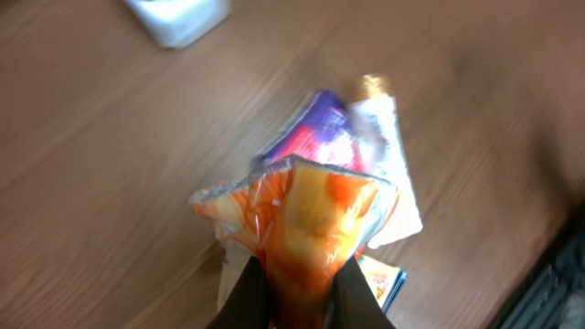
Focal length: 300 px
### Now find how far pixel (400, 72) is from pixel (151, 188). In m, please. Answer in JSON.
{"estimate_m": 0.388}

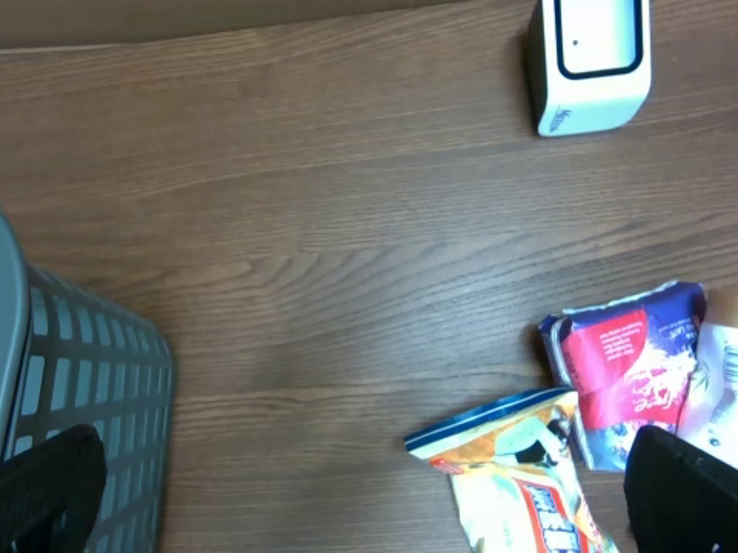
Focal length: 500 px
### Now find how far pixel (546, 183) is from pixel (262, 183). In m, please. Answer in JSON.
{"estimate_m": 0.279}

